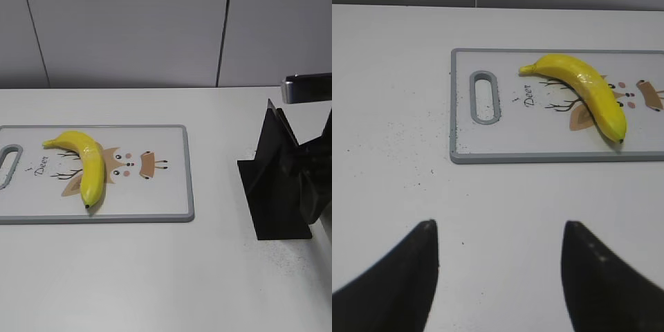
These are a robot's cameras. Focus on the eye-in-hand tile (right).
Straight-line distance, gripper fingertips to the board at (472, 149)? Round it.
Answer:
30 centimeters.
